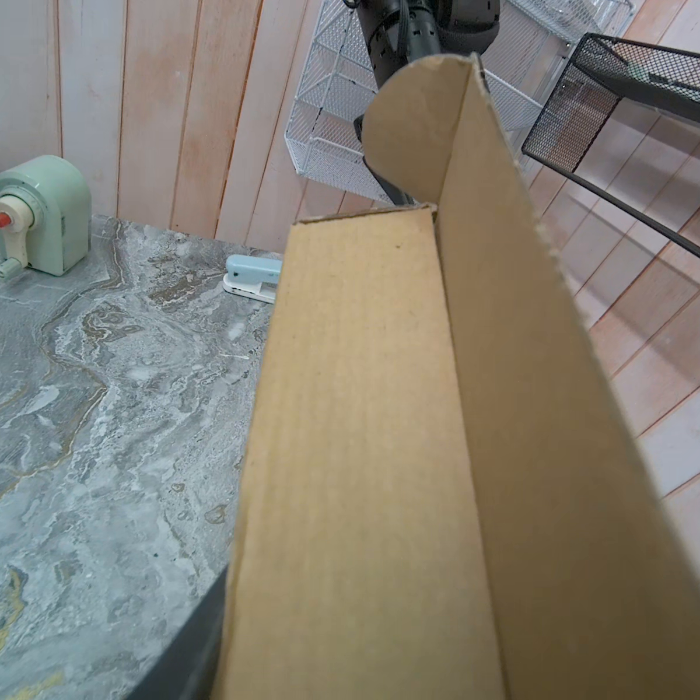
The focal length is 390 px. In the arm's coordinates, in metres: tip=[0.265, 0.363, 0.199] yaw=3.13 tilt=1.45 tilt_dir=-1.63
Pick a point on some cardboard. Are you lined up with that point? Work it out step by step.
Cardboard: pixel (427, 429)
Going straight down, the gripper lands at: (363, 568)
Gap right in the image ≈ -0.002 m
Gap up in the image ≈ 0.006 m
Image right, in the arm's axes = (cos(yaw), sin(yaw)) = (cos(3.13), sin(3.13)) = (-1.000, 0.012)
Image up, in the arm's axes = (-sin(yaw), cos(yaw)) = (-0.012, -1.000)
Move = gap right * image right + gap up * image up = -0.002 * (-1.000, 0.012) + 0.006 * (-0.012, -1.000) = (0.002, -0.006) m
Target = tip + move = (0.265, 0.363) + (0.002, -0.006) = (0.267, 0.357) m
Length of the move = sqrt(0.002^2 + (-0.006)^2) = 0.006 m
Lined up (within 0.02 m)? 0.006 < 0.02, so yes
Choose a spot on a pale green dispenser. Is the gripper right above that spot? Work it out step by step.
Pale green dispenser: pixel (39, 193)
Going straight down, the gripper lands at: (363, 568)
Gap right in the image ≈ -0.262 m
Gap up in the image ≈ 0.299 m
Image right, in the arm's axes = (cos(yaw), sin(yaw)) = (cos(3.13), sin(3.13)) = (-1.000, 0.012)
Image up, in the arm's axes = (-sin(yaw), cos(yaw)) = (-0.012, -1.000)
Move = gap right * image right + gap up * image up = -0.262 * (-1.000, 0.012) + 0.299 * (-0.012, -1.000) = (0.258, -0.302) m
Target = tip + move = (0.265, 0.363) + (0.258, -0.302) = (0.523, 0.061) m
Length of the move = sqrt(0.258^2 + (-0.302)^2) = 0.397 m
Lined up (within 0.02 m)? 0.397 >= 0.02, so no
